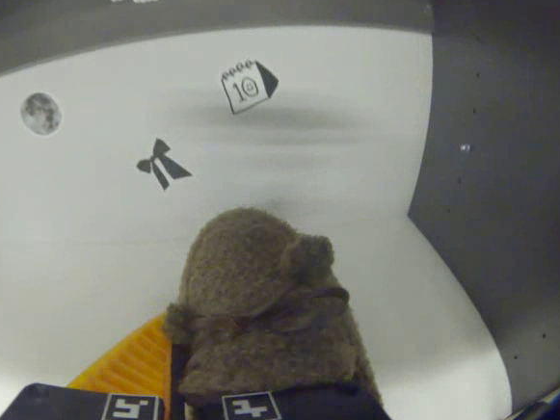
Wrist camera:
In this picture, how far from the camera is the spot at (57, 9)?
5.1 inches
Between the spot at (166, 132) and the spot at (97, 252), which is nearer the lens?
the spot at (166, 132)
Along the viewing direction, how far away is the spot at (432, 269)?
10.1 inches
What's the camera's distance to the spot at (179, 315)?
4.3 inches
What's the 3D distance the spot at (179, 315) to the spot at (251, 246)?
1.8 inches
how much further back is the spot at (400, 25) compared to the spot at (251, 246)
2.6 inches
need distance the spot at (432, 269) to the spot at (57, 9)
15.3 inches
